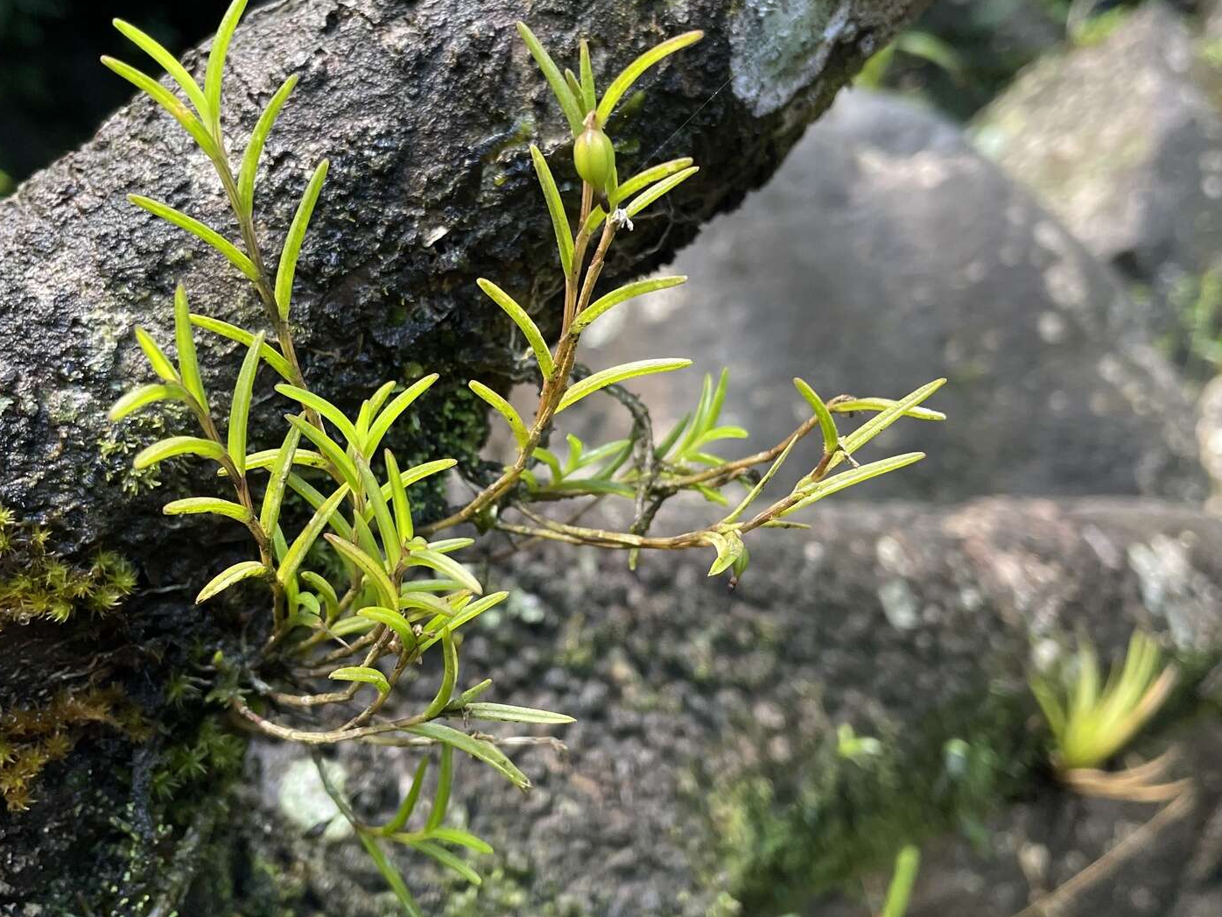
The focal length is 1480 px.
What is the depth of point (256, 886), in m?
0.277
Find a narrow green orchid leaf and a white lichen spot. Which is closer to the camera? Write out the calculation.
Narrow green orchid leaf: pixel (298, 240), depth: about 19.8 cm
White lichen spot: pixel (787, 17), depth: about 24.0 cm
Depths: 19.8 < 24.0
Answer: narrow green orchid leaf
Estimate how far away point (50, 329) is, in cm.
21.9
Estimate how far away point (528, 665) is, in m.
0.345
